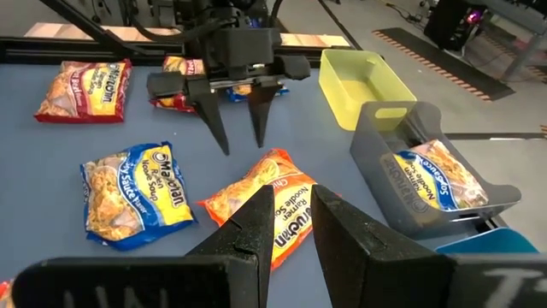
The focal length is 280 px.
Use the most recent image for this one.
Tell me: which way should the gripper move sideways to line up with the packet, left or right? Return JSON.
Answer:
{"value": "left"}
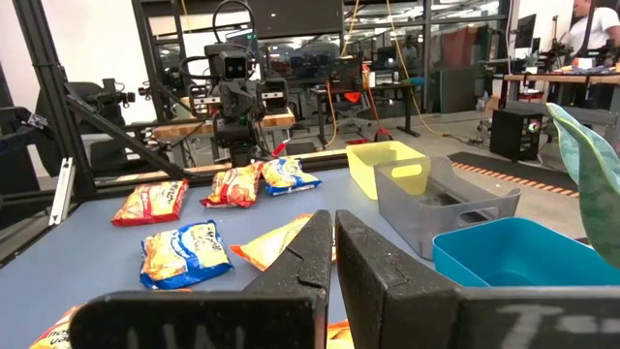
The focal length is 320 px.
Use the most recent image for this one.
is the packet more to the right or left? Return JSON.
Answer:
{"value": "left"}
